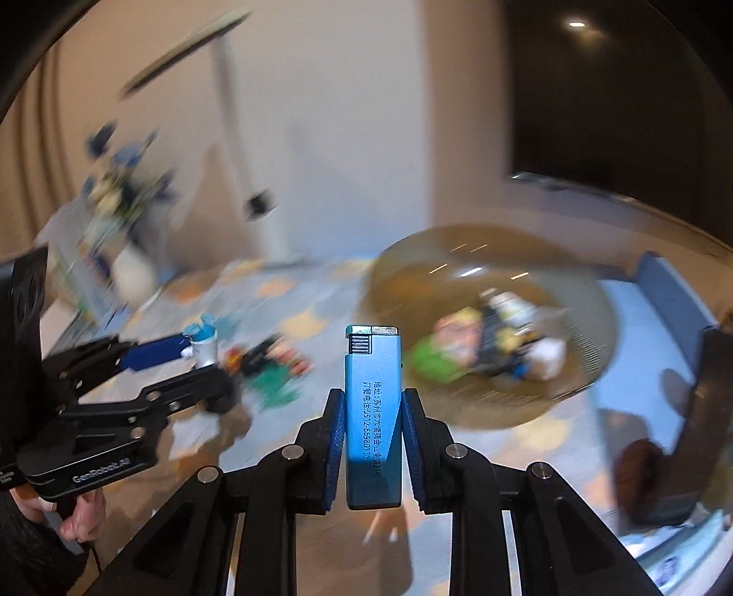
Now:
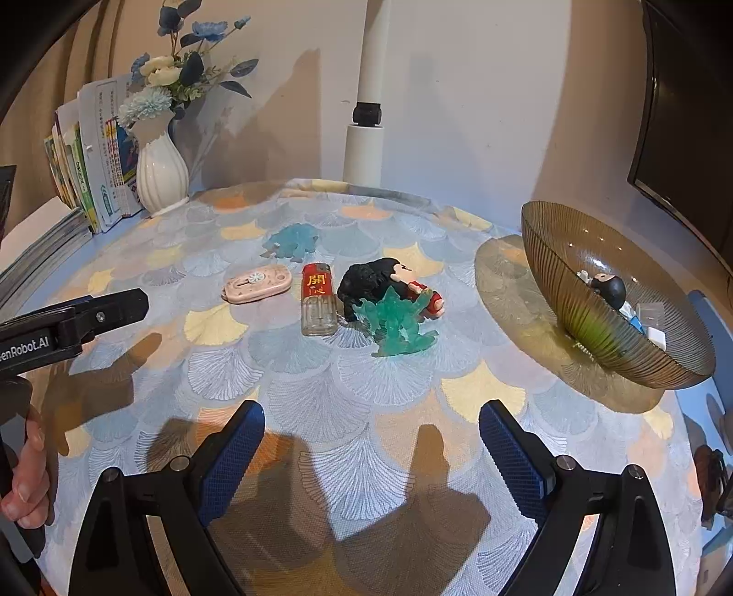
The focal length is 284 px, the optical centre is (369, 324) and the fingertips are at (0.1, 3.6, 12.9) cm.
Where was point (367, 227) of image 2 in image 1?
[273, 303]
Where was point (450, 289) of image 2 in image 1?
[327, 344]
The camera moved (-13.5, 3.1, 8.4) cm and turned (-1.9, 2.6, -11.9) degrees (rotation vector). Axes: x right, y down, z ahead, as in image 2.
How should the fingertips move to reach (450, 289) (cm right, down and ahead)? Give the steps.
Match in image 1: (327, 344)
Lens distortion: small
Without the rotation = (327, 344) rotated by (1.9, -2.6, 11.9) degrees = (312, 324)
Parallax in x = 312 - 450 = -138 px
Pixels from centre = 312 - 369 = -57 px
Depth = (focal length × move right - pixels from centre × move ahead) / parallax = (284 × (-13.5) - (-57) × 8.4) / (-138) = (-3834 - (-478.8)) / (-138) = -3355.2 / (-138) = 24.3 cm
Right of the camera ≈ 7.1 cm
Down from the camera ≈ -3.1 cm
Offset = (right, down, depth) - fingertips = (7.1, -3.1, 24.3) - (0.1, 3.6, 12.9) = (7.0, -6.7, 11.4) cm
Between the fingers? no
